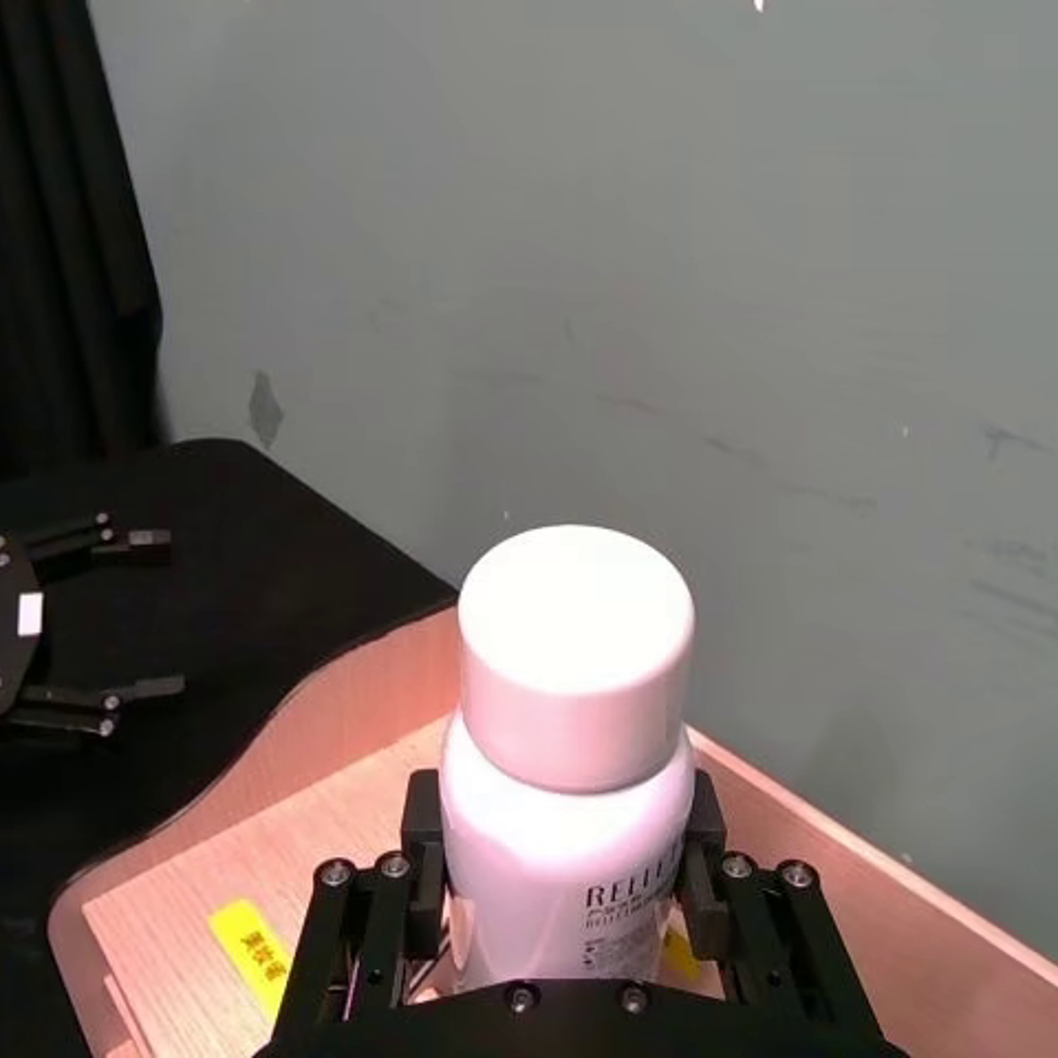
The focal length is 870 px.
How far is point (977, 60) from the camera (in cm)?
28.4
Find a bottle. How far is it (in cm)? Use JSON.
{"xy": [565, 754], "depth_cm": 11.8}
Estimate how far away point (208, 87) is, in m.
0.691
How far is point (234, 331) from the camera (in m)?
0.792
